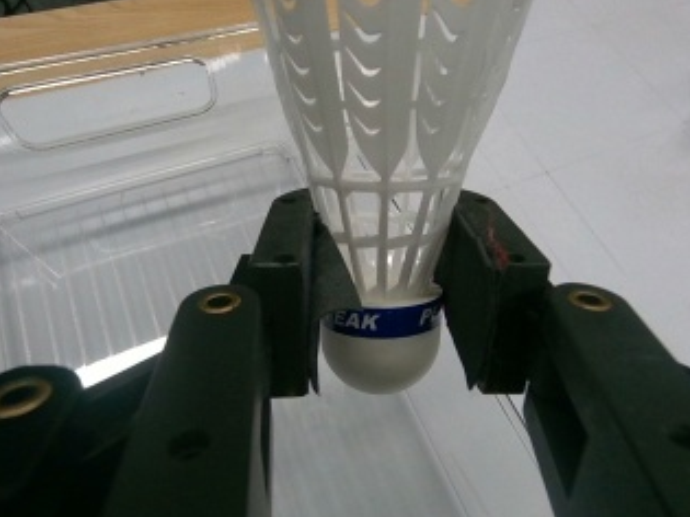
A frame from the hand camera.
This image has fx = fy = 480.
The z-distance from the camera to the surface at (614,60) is 0.336 m.
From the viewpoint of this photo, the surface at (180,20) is 0.336 m away.
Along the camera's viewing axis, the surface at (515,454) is 0.203 m out.
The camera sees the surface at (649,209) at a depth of 0.276 m.
